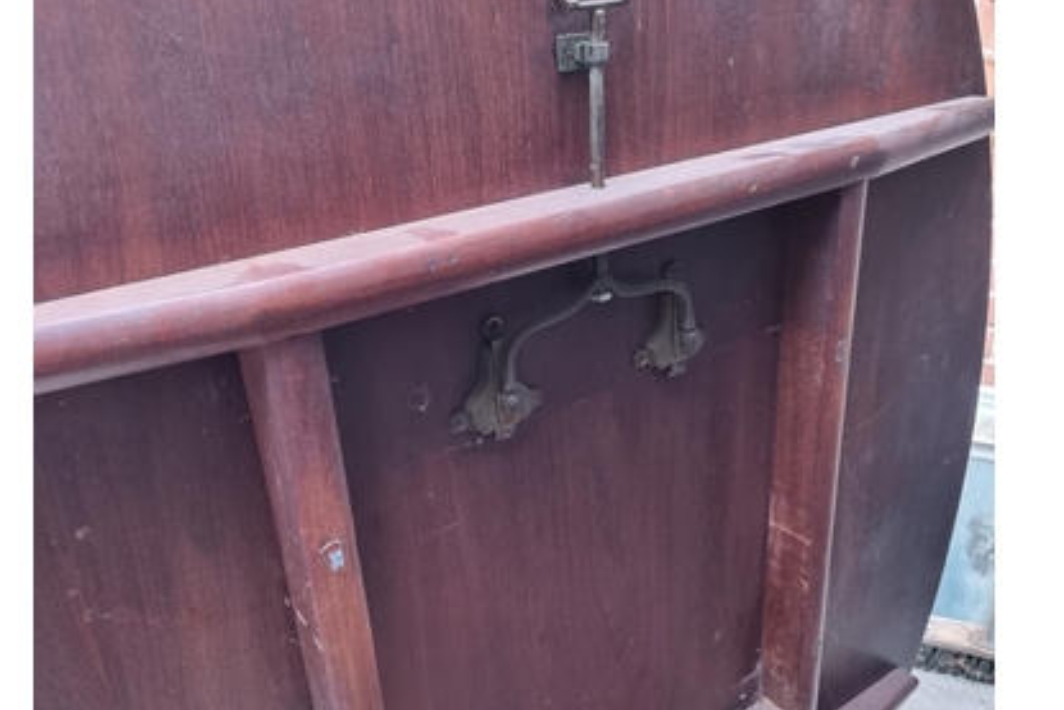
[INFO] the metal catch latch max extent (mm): 185
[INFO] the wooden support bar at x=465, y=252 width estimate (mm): 41
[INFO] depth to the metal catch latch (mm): 874
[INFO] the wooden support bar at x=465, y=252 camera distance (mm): 732
